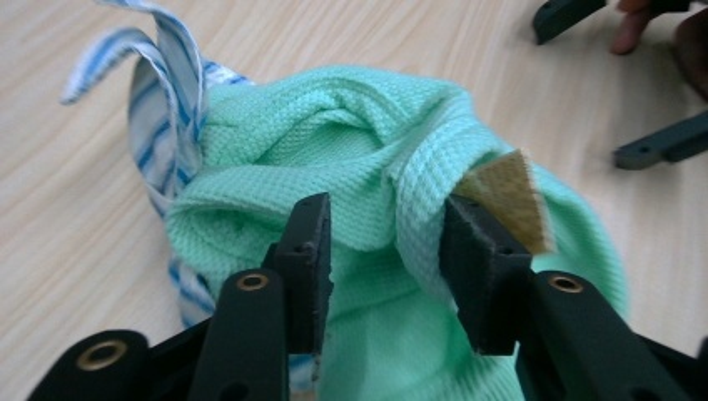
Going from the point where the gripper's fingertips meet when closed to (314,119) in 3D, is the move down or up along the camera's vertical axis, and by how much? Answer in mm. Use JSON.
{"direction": "up", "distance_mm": 38}

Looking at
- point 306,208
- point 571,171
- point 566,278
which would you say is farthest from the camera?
point 571,171

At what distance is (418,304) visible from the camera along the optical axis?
0.13 metres

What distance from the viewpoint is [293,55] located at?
0.20 meters

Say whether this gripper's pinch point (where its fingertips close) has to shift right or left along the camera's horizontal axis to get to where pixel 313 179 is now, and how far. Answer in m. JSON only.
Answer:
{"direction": "left", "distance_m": 0.023}

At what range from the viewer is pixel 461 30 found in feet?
0.73

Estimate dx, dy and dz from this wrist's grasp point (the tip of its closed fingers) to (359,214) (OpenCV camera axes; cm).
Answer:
(-0.8, -0.2, -0.1)

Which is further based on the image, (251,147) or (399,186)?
(251,147)

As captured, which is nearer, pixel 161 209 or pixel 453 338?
pixel 453 338

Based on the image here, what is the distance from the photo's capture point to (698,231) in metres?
0.18

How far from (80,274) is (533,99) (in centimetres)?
23.4

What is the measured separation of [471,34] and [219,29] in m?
0.15

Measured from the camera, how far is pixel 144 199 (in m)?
0.15

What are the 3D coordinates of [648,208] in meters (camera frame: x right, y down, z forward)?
(0.148, 0.004, 0.179)

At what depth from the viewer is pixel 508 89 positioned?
0.20 meters

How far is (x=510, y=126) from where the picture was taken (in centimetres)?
19.3

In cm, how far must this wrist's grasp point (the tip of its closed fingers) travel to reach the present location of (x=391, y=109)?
4.5

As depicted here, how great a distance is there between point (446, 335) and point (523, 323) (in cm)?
5.7

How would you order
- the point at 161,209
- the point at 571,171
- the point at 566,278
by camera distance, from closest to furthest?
the point at 566,278 < the point at 161,209 < the point at 571,171

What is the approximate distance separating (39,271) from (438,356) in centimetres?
15.3

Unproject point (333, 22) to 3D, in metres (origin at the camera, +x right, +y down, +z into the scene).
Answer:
(-0.011, -0.105, 0.214)

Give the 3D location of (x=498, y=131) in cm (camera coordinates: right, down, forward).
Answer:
(7.7, -3.6, 19.0)

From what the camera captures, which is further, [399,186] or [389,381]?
[389,381]

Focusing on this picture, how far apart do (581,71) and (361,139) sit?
0.539 feet

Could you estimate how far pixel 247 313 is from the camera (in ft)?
0.20

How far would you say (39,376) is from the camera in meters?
0.12

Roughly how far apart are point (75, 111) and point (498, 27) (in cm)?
24.1
